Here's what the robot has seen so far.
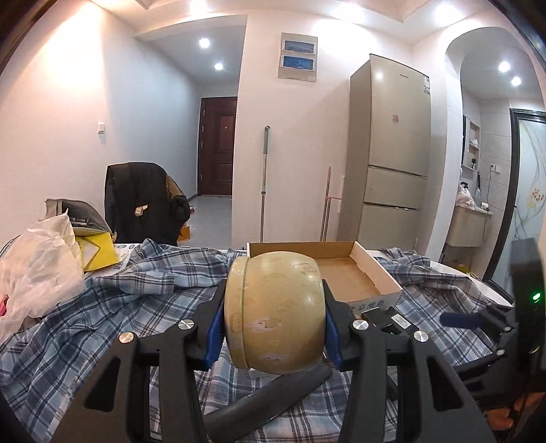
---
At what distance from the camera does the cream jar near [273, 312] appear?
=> About 0.082 m.
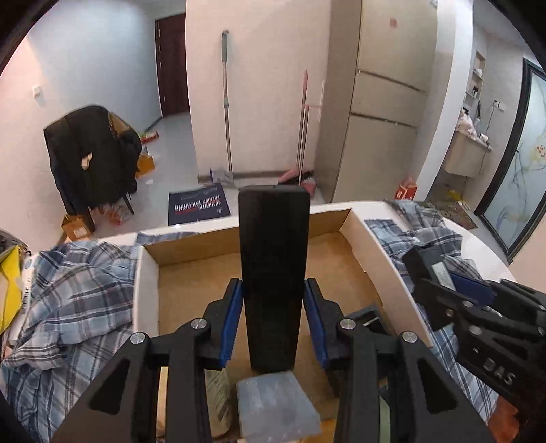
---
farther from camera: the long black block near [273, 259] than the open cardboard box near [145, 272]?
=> No.
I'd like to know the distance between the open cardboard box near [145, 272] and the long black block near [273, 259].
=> About 0.146 m.
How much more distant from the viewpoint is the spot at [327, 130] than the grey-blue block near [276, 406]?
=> About 1.216 m.
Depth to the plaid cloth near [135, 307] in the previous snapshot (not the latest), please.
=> About 0.253 m.
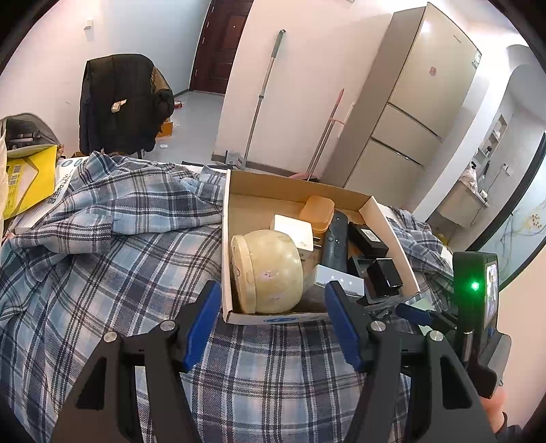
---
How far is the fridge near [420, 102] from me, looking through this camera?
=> About 0.855 m.
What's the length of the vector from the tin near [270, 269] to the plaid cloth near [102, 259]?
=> About 0.183 m.
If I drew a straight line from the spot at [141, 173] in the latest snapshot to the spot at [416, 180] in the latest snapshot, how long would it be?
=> About 1.591 m.
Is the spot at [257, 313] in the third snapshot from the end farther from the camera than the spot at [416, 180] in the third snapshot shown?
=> No.
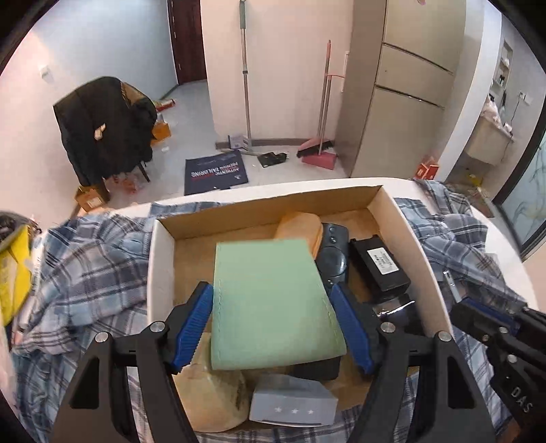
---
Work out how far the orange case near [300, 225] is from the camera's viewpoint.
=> About 0.194 m.
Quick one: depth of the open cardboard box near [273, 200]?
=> About 0.197 m.
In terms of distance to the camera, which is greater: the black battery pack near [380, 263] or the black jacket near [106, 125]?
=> The black jacket.
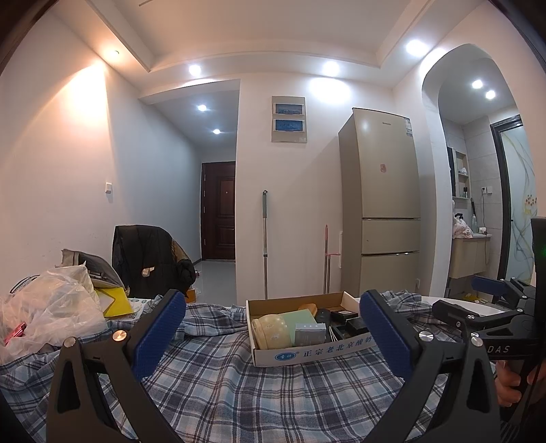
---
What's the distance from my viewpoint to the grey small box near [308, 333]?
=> About 0.279 m.
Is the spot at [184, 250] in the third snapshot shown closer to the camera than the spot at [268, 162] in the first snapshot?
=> Yes.
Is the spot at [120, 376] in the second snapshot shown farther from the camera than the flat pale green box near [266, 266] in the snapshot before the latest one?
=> No.
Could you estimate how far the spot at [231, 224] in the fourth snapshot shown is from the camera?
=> About 0.208 m.
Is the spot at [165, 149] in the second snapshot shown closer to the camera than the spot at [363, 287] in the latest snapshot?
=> No.
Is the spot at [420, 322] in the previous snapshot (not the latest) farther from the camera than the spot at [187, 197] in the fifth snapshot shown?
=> No.
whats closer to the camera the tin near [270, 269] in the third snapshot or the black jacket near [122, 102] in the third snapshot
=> The tin.
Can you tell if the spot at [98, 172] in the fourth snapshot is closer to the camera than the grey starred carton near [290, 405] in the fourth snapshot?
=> No.
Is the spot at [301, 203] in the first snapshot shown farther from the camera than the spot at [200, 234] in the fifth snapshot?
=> No.
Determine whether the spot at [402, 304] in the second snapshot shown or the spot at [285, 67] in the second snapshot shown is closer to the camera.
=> The spot at [402, 304] in the second snapshot shown.
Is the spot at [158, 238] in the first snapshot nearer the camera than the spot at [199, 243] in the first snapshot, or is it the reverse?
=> The spot at [158, 238] in the first snapshot.
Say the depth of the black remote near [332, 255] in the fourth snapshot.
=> About 0.191 m.
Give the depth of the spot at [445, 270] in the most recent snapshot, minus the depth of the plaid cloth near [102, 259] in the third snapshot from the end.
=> 1.226 m.
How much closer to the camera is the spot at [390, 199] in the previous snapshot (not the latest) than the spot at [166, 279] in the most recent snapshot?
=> 1.109 m.
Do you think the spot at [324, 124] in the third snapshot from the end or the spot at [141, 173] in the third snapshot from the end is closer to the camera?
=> The spot at [141, 173] in the third snapshot from the end.
